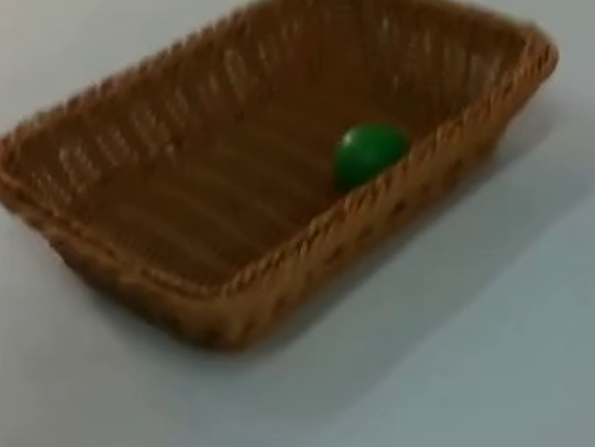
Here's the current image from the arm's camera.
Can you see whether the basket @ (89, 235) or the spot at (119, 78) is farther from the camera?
the spot at (119, 78)
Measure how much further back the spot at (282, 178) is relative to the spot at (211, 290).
15.5 centimetres
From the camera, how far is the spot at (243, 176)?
64.2 centimetres
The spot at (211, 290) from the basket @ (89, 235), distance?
7.3 centimetres
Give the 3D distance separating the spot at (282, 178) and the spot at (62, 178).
12.4 centimetres
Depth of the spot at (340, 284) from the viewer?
57.8 centimetres
